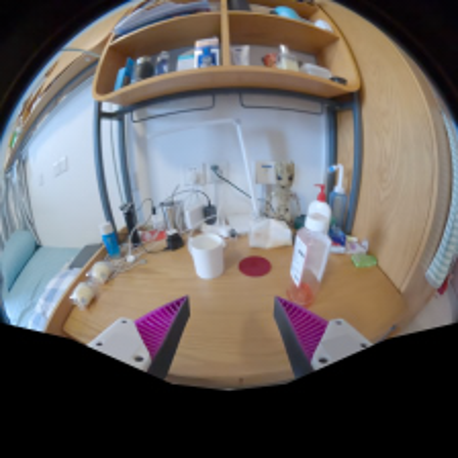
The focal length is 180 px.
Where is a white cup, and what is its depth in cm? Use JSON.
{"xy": [207, 256], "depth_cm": 39.2}
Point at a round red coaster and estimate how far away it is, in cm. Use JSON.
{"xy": [254, 264], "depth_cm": 46.7}
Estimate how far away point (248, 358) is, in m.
0.236
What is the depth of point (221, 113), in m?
0.561
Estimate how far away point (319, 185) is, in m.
0.459
